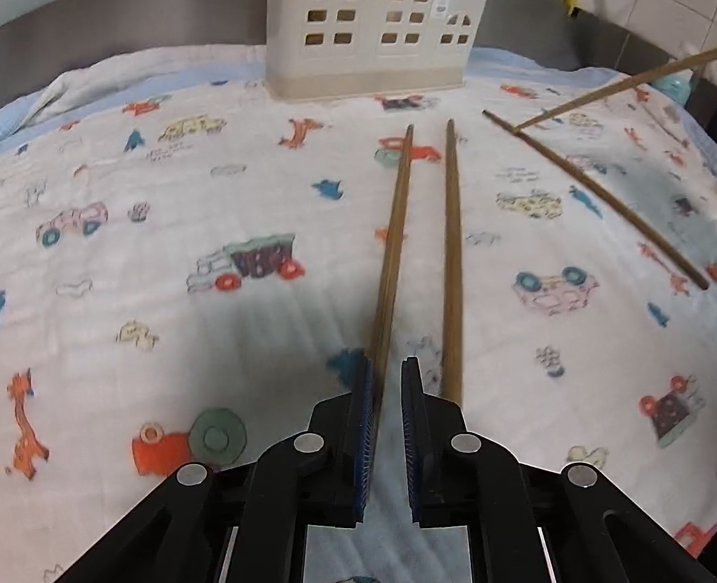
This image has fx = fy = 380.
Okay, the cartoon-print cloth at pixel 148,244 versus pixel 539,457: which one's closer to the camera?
Pixel 539,457.
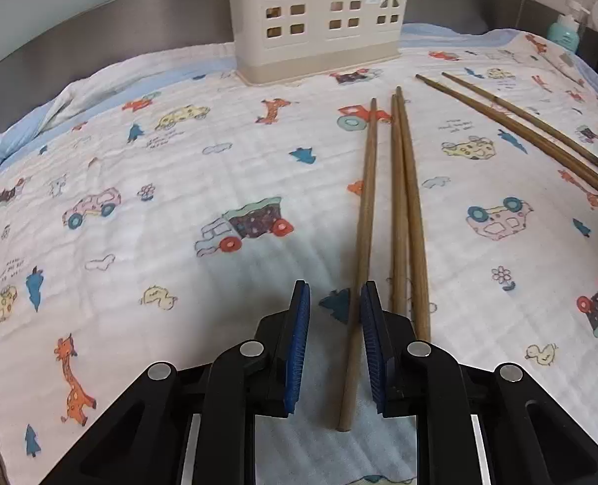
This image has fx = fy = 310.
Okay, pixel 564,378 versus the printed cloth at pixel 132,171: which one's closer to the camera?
Pixel 564,378.
